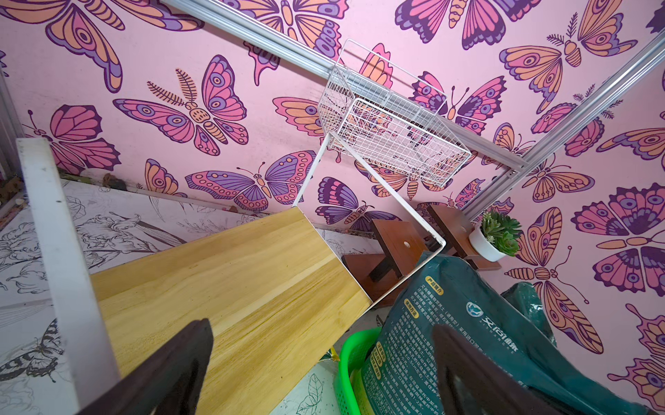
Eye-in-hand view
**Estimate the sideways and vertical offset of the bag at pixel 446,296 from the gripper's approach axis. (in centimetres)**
Shift 16.0cm right and 14.5cm down.

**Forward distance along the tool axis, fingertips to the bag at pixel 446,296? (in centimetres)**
Approximately 15.3cm.

